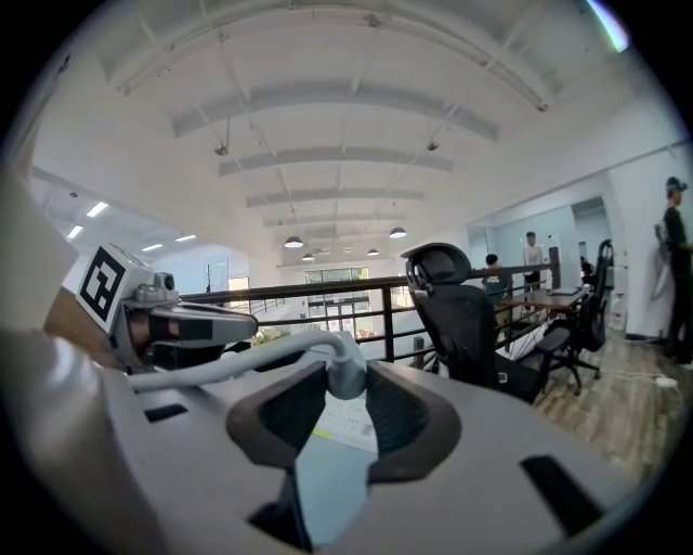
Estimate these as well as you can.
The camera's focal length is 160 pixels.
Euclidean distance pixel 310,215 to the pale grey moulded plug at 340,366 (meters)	5.78
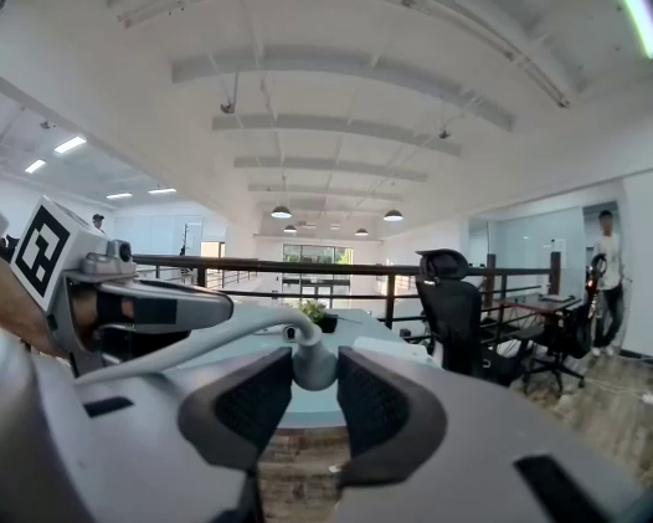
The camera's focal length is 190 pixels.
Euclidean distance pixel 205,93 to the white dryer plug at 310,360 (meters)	4.00
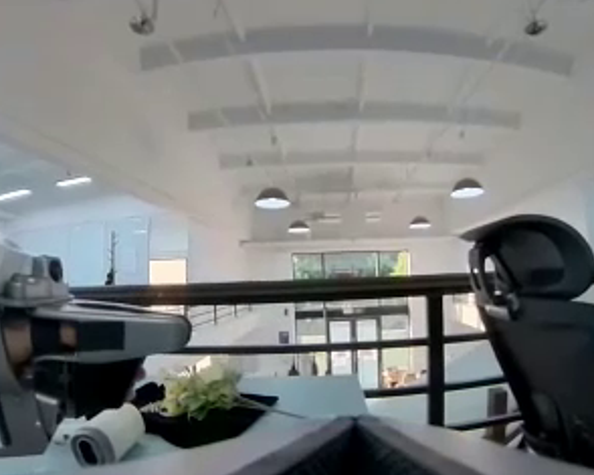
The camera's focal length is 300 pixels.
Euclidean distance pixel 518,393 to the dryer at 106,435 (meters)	0.91
